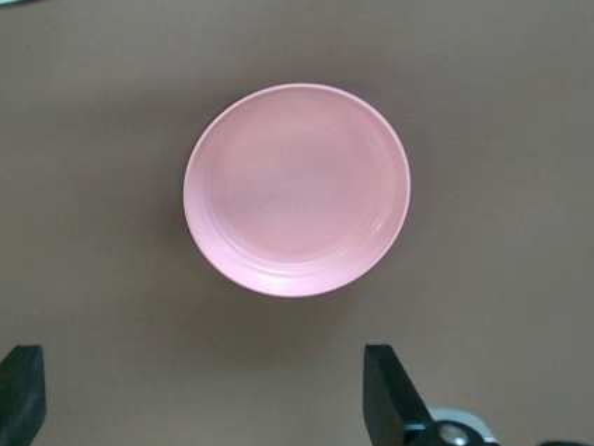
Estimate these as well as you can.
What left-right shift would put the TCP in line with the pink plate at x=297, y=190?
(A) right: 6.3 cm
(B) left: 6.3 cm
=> (A) right: 6.3 cm
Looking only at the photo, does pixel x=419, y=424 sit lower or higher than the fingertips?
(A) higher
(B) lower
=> (B) lower
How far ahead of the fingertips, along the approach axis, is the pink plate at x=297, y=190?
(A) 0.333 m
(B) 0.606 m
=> (A) 0.333 m
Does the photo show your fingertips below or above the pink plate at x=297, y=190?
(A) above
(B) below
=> (B) below
